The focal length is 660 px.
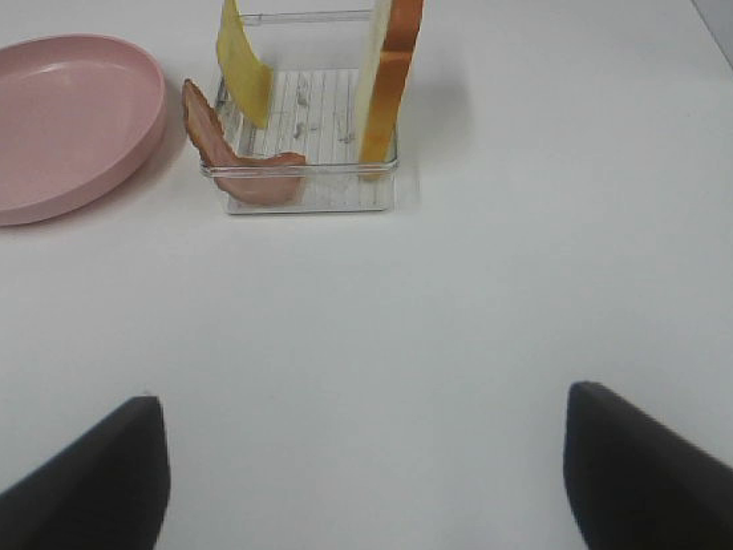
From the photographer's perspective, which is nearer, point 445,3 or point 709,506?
point 709,506

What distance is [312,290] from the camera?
0.432 meters

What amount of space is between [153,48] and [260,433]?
1.325 ft

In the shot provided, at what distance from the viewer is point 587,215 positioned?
0.460 m

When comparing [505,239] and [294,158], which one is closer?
[505,239]

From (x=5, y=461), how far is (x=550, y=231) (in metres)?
0.359

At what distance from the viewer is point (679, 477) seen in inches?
3.40

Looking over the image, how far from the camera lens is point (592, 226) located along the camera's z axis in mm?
454

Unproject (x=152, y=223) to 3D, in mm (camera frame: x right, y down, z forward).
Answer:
(-154, -37, 475)

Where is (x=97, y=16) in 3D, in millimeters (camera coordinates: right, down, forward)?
(-262, -252, 645)

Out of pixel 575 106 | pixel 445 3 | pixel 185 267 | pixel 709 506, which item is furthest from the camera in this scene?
pixel 445 3

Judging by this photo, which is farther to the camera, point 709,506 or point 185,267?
point 185,267

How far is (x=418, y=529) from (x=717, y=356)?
7.87 inches

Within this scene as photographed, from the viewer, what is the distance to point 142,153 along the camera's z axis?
0.490 meters

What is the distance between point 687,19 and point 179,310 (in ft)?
1.665

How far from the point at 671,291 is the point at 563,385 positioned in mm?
101

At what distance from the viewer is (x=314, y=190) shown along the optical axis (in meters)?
0.465

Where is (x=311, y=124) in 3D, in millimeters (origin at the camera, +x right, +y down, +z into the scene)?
(-45, -122, 535)

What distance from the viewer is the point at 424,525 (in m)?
0.337

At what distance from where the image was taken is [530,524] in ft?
1.098

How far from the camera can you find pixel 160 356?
1.333 ft

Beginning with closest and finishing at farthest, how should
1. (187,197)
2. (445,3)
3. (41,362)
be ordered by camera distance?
1. (41,362)
2. (187,197)
3. (445,3)

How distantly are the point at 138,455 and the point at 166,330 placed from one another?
1.070ft
